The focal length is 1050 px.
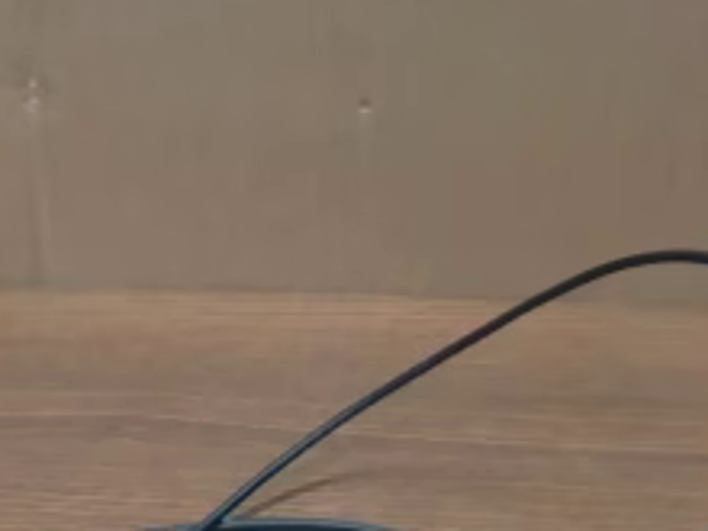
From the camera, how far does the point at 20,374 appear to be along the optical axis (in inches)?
20.75

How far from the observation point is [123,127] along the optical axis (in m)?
0.602

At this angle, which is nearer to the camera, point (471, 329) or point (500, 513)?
point (500, 513)

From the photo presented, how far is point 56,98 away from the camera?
595mm

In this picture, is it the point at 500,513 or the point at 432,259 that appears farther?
the point at 432,259

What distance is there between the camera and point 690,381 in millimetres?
551

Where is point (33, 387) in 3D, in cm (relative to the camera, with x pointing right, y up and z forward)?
(-16.3, -6.2, 51.7)

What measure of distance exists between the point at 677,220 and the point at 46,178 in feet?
1.212

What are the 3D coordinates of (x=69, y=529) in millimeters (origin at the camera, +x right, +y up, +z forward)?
(-116, -107, 410)

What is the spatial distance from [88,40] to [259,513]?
0.299 meters

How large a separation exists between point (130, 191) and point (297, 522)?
0.270 m

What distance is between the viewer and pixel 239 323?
1.951ft

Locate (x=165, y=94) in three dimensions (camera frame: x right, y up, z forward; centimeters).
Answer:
(-10.8, 9.7, 59.5)

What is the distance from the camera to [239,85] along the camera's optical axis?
23.38 inches

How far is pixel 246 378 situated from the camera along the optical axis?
20.99 inches

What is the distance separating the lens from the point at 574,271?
24.90 inches

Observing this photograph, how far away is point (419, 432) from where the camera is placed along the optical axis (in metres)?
0.493

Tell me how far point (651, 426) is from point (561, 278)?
14.7 centimetres

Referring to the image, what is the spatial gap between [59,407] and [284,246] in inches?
7.24

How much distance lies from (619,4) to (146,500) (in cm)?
36.1

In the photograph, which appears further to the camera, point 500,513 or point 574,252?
point 574,252
